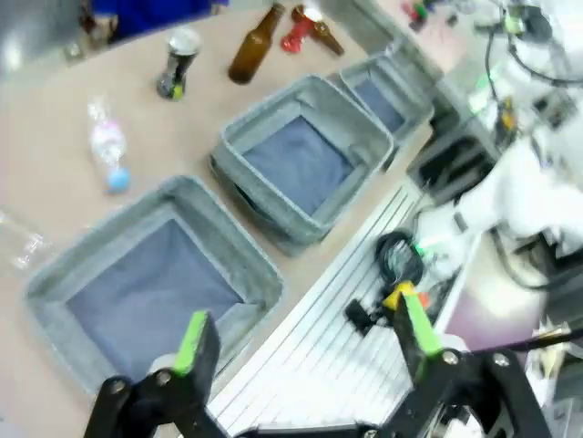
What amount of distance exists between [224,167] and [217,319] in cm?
22.5

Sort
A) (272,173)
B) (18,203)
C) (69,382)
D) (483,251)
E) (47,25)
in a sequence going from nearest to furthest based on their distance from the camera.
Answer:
(69,382) < (18,203) < (272,173) < (483,251) < (47,25)

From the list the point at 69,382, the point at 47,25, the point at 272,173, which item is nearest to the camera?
the point at 69,382

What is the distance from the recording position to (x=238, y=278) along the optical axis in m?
0.48

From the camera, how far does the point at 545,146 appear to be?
1.91m

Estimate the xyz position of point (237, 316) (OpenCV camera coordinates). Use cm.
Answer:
(-8.0, 13.3, 46.2)

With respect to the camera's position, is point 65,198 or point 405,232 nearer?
point 65,198

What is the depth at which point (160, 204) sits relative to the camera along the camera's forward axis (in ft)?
1.50

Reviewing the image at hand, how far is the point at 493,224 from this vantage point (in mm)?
747

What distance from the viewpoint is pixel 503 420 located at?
0.222 ft

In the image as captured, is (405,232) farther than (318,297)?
Yes

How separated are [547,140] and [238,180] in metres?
2.61

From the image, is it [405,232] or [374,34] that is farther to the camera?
[374,34]

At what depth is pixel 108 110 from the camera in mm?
477

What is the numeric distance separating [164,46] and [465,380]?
2.346ft

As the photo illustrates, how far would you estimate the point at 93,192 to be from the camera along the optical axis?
0.42 meters

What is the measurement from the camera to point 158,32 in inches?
22.93

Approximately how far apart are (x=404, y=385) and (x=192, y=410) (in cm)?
80.1

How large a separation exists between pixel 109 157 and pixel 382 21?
327.3cm

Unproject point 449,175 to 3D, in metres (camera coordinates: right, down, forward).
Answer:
(1.135, -0.348, 2.186)

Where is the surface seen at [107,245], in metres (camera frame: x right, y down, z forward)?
(-0.254, 0.030, 0.408)

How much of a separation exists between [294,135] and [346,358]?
487 millimetres

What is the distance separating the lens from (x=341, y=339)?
694mm
